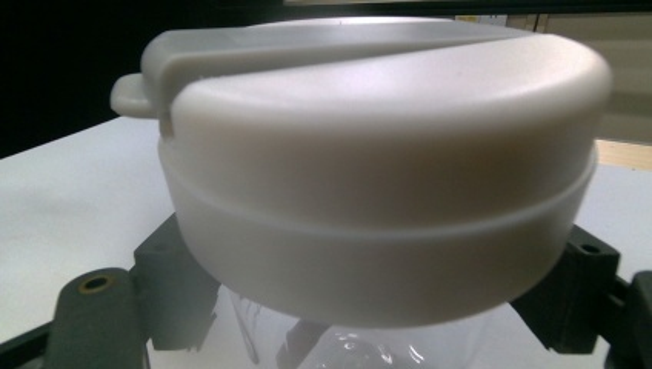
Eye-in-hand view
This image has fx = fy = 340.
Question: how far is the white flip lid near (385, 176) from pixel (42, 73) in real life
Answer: That's roughly 38.0 inches.

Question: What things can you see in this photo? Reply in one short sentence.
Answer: A clear container with a whitish lid, dark gripper fingers and a white surface are in view.

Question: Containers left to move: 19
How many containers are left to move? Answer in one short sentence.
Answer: There are 19 containers left to move.

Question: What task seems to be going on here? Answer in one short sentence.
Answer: The gripper seems to be grasping or about to grasp a clear container with a lid.

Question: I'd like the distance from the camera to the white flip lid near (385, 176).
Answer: Around 1.8 inches.

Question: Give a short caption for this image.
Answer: Gripper around a lidded clear container

